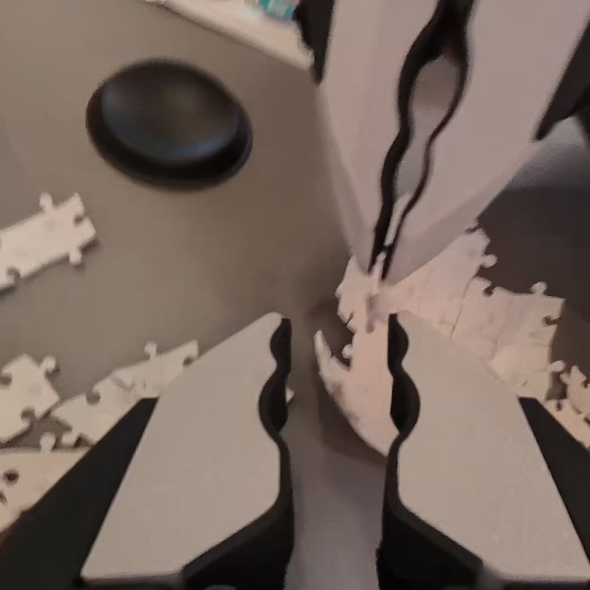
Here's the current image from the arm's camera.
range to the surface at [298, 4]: 35.6 cm.
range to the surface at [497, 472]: 7.0 cm.
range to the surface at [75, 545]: 6.5 cm.
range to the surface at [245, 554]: 6.4 cm.
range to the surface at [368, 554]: 20.2 cm.
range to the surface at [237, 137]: 29.2 cm.
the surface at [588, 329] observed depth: 28.7 cm.
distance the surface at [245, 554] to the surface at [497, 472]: 4.3 cm.
